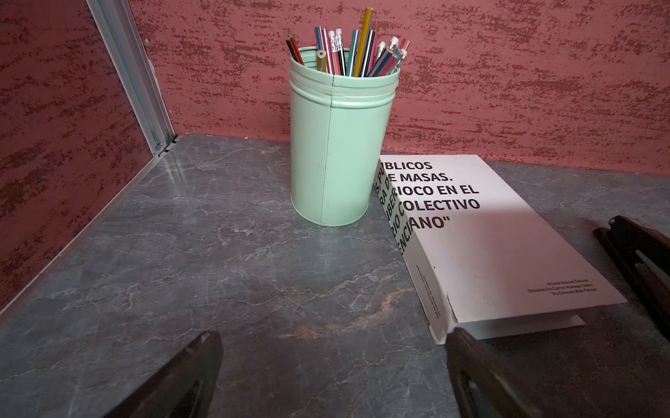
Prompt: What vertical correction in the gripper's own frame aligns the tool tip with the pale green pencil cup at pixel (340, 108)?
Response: Move the gripper 69 mm up.

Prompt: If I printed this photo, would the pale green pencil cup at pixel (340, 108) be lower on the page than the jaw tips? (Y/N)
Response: N.

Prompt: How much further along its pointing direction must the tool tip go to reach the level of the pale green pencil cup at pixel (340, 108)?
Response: About 144 mm along the axis.

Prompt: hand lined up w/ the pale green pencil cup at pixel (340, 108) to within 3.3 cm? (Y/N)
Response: N.

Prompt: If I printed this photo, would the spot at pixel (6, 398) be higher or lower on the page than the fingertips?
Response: In the photo, the spot at pixel (6, 398) appears lower than the fingertips.

